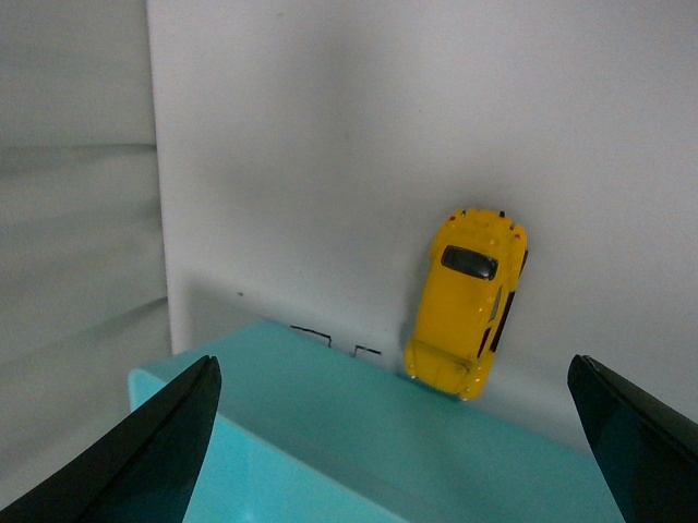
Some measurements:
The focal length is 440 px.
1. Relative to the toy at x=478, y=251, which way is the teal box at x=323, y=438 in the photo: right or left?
left
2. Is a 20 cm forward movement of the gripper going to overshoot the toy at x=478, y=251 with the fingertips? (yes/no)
yes
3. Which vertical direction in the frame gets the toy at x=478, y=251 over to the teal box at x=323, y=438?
down
